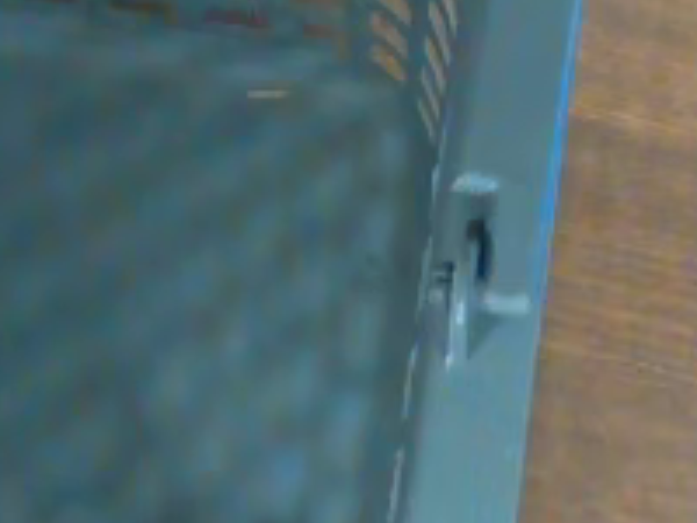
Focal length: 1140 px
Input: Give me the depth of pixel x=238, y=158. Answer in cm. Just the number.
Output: 46.8
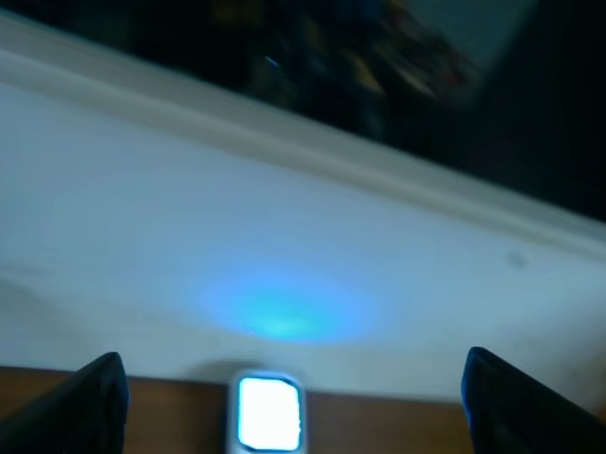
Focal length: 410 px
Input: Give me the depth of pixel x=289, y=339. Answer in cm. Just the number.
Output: 54.9
